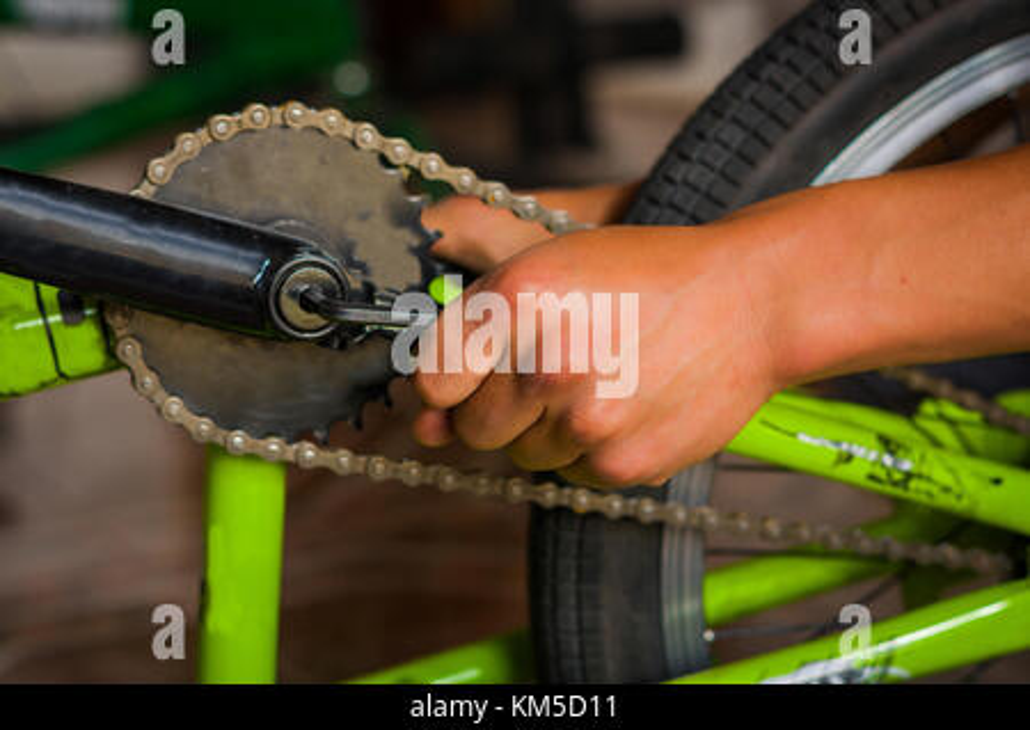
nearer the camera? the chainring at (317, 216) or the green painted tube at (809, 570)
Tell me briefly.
Looks like the chainring.
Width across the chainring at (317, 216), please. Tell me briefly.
It measures about 11 cm.
